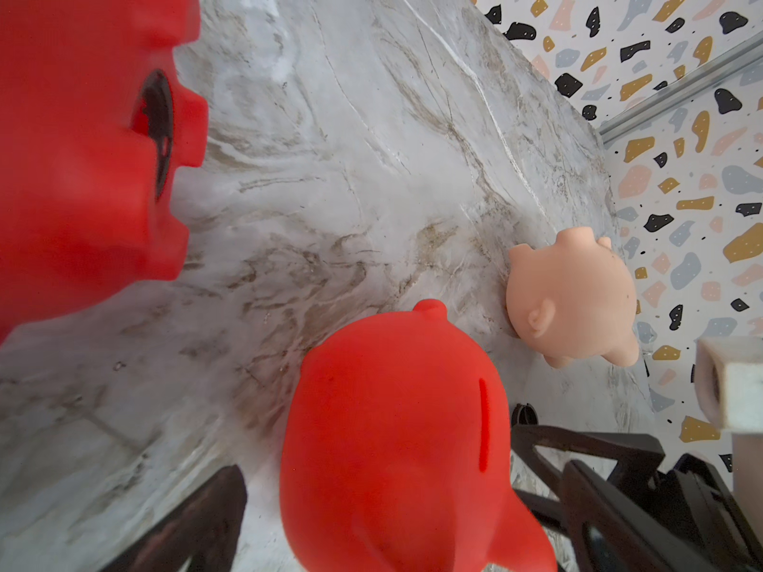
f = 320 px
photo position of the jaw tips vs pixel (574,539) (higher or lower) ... Higher.
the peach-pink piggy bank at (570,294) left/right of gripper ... Right.
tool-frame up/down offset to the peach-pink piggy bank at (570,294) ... Down: 0.026 m.
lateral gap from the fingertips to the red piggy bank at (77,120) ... Left: 0.073 m.
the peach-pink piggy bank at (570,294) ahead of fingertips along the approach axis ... 0.166 m.
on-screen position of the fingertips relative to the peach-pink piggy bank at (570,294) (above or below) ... Below.
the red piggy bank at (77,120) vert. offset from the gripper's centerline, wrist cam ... Up: 0.089 m.
